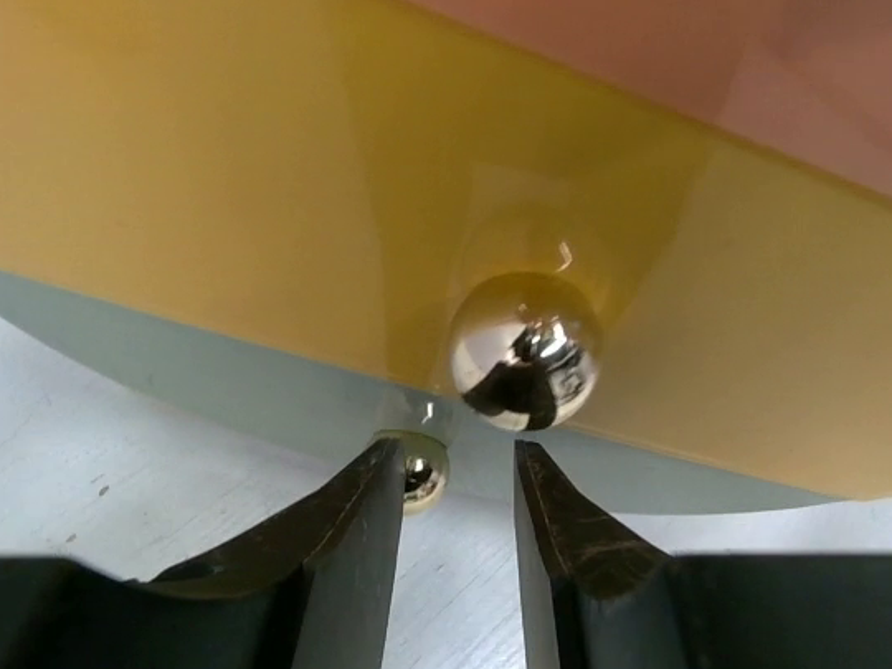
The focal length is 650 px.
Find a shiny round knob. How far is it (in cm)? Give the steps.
Location: (527, 336)
Edge pixels: (526, 273), (526, 428)
Size in pixels = 428 - 273 = 155 px
Real size ≈ 2.3 cm
Distance = focal length · real size / size in pixels = 650 · 2.3 / 155 = 9.6 cm
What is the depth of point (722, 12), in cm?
7.3
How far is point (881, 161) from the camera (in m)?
0.08
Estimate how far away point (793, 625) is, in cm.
3.6
